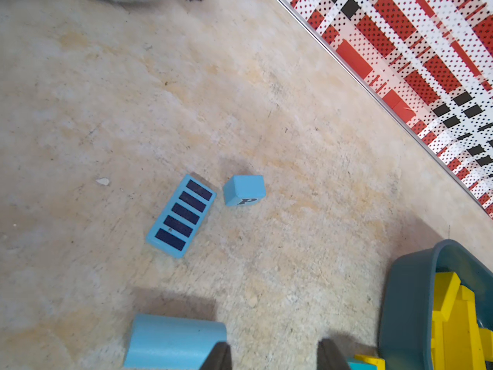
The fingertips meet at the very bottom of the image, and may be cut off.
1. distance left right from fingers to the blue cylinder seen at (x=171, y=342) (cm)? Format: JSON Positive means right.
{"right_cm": -6.4}
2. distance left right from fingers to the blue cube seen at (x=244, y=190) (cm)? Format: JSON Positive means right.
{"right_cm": -2.3}
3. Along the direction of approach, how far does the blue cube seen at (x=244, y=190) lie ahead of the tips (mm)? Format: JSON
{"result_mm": 135}
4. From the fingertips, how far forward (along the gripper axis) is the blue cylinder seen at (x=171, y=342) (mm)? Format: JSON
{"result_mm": 45}
